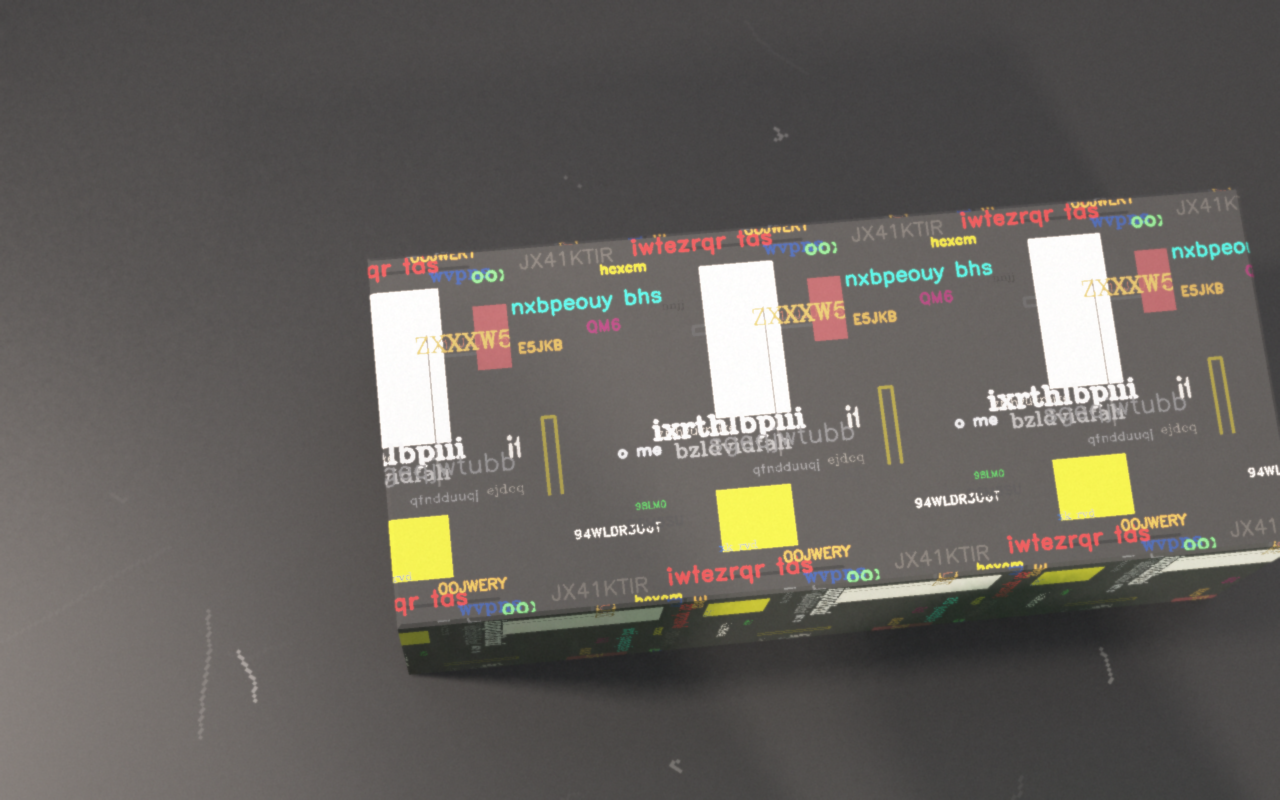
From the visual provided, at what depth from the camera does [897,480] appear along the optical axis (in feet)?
1.622

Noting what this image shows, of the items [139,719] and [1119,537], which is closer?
[1119,537]

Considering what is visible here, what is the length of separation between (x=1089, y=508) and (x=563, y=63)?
0.174m

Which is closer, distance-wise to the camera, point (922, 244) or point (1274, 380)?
point (922, 244)

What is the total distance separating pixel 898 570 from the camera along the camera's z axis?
19.28 inches

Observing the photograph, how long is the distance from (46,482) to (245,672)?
63 mm

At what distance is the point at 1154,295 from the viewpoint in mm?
508

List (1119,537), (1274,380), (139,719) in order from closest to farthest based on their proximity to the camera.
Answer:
(1119,537) → (139,719) → (1274,380)

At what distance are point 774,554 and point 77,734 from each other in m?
0.164

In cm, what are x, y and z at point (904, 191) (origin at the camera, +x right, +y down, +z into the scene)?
(6.3, -5.0, 57.9)

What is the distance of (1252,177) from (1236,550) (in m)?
0.125

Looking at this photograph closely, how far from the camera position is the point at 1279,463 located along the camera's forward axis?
500mm

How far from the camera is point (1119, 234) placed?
1.675 ft

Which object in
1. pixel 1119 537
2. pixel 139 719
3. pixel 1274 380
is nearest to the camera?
pixel 1119 537

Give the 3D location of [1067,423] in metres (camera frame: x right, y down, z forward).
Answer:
(0.088, 0.005, 0.499)

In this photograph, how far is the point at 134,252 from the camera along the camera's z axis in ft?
1.854

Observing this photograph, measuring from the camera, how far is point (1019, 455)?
1.631ft

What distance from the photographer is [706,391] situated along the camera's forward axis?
1.630ft

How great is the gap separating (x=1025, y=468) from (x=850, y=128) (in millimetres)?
120

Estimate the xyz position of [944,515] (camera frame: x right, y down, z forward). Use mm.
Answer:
(62, 23, 493)

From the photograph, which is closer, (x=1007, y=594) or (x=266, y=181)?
(x=1007, y=594)

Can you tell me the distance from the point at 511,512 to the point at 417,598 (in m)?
0.025

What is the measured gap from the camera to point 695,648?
54.9 cm
